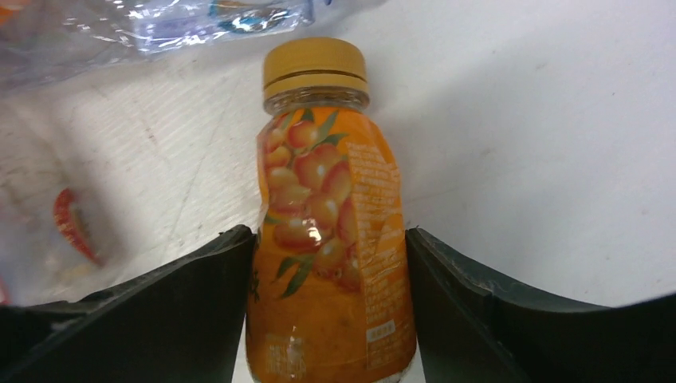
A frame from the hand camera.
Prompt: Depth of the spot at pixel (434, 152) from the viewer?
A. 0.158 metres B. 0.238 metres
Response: A. 0.158 metres

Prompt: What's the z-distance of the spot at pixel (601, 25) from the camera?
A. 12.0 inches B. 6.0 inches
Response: B. 6.0 inches

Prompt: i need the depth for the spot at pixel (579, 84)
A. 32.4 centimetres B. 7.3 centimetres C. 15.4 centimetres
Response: C. 15.4 centimetres

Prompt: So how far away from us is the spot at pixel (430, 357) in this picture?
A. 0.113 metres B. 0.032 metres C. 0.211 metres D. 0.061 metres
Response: A. 0.113 metres

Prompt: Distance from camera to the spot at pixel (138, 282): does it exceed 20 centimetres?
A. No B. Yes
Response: A. No

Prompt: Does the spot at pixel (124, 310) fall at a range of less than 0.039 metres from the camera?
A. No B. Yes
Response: A. No

